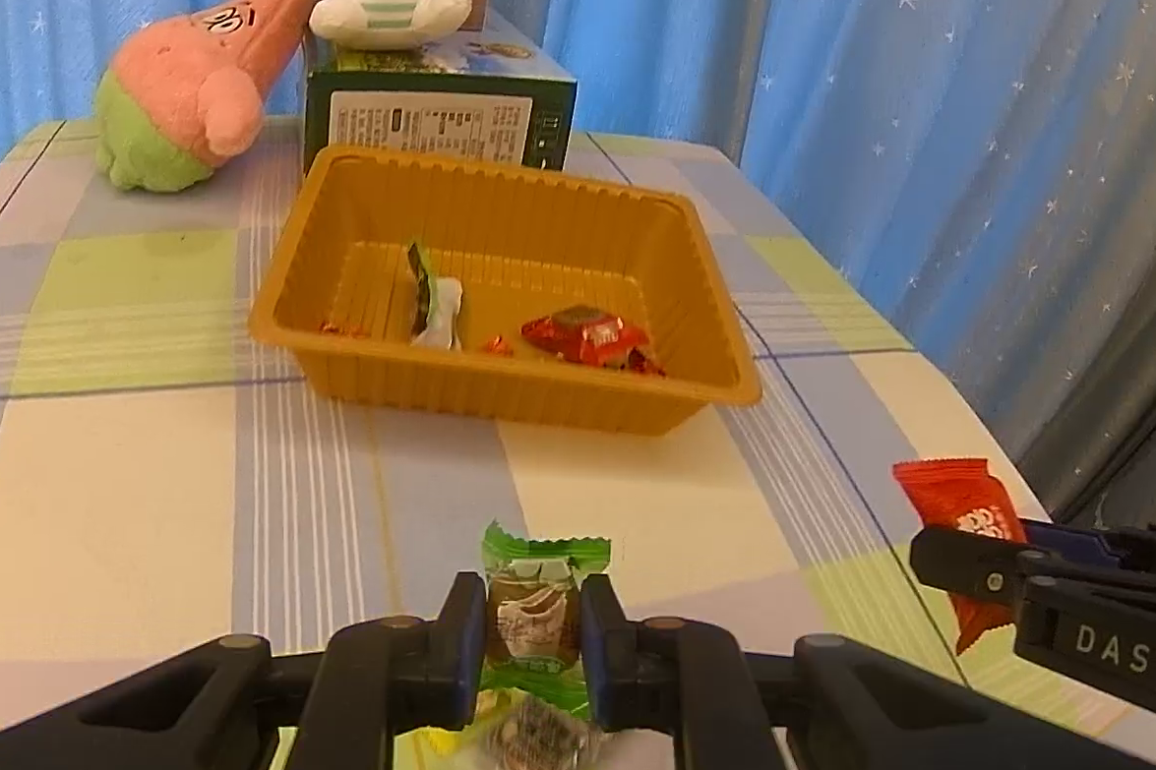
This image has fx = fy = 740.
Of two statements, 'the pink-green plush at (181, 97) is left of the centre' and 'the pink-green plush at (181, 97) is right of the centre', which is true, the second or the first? the first
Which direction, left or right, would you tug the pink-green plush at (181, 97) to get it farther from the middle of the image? left
